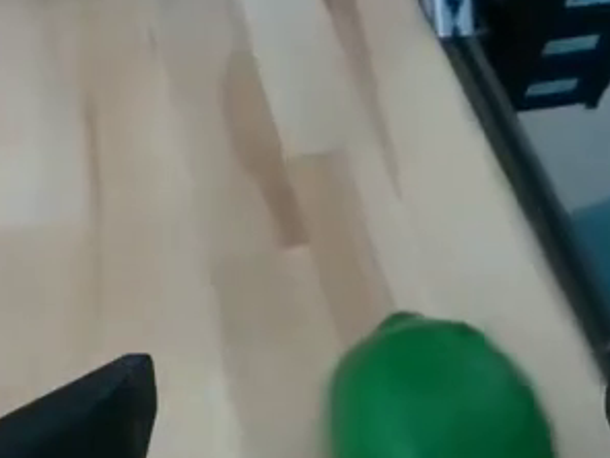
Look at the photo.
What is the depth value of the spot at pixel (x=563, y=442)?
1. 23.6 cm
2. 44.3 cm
1. 23.6 cm
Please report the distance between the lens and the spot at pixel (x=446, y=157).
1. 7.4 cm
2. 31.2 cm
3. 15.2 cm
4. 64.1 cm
2. 31.2 cm
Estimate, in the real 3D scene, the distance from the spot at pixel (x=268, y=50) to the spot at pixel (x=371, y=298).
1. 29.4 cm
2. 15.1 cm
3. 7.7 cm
2. 15.1 cm
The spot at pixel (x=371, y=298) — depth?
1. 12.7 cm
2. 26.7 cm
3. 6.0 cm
2. 26.7 cm
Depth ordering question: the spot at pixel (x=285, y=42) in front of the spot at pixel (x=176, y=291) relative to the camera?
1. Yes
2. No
2. No
